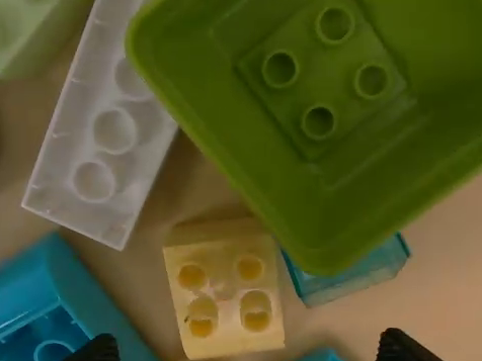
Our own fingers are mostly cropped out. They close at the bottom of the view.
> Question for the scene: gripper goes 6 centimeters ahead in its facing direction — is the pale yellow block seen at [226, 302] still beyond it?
nope
